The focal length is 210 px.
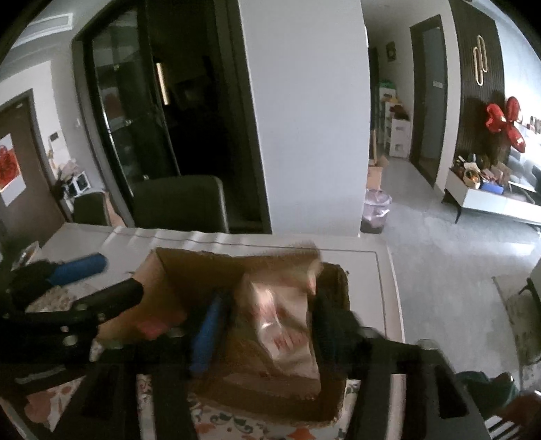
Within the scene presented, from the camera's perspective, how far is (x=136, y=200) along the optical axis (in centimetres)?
60.8

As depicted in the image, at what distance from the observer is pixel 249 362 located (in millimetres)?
92

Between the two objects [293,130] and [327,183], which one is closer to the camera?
[293,130]

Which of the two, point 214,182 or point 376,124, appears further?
point 376,124

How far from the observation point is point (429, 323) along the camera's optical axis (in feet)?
2.76

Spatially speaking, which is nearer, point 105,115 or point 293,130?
point 293,130

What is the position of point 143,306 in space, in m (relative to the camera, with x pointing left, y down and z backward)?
(0.158, 0.104, -0.215)

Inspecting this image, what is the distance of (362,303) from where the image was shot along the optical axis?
0.30 m

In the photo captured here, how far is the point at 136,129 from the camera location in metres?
1.32

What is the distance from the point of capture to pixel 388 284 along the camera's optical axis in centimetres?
32.3

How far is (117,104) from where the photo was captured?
119.6 centimetres

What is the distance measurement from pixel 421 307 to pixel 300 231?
0.94 metres

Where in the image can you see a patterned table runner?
[239,424]

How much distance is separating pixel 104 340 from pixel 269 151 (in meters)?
1.13

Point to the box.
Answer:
(198, 268)

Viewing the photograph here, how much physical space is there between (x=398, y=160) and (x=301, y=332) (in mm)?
3294

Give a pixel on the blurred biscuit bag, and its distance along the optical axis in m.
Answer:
(285, 324), 0.097 m

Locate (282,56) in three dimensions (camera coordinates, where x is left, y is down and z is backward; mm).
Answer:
(-56, -797, -815)

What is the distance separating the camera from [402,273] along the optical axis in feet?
3.79

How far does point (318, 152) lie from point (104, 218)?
105.7 centimetres
